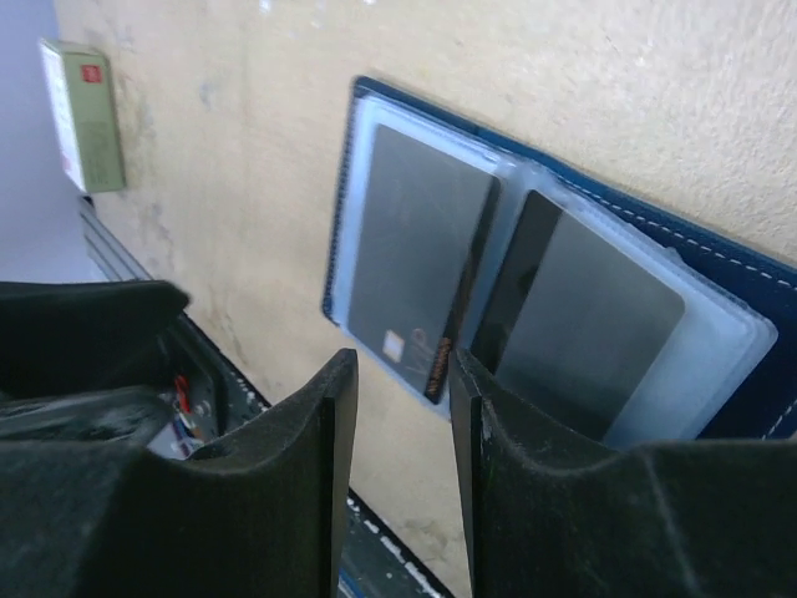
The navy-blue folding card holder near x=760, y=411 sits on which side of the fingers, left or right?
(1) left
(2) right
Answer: 2
